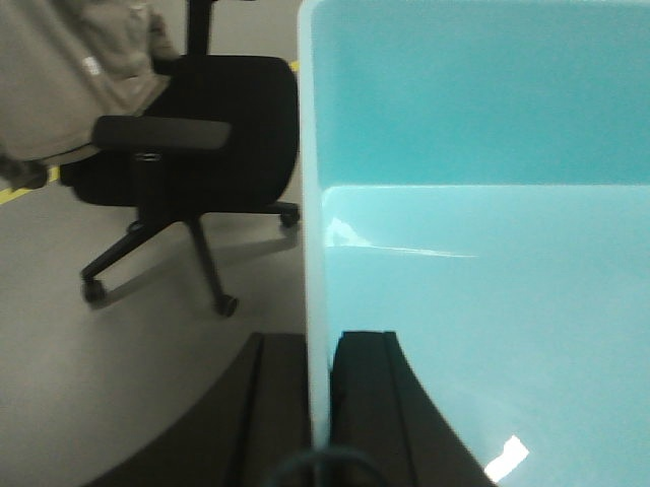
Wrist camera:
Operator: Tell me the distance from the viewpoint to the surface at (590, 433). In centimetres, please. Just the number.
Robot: 18.9
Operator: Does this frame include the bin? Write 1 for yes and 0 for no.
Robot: 1
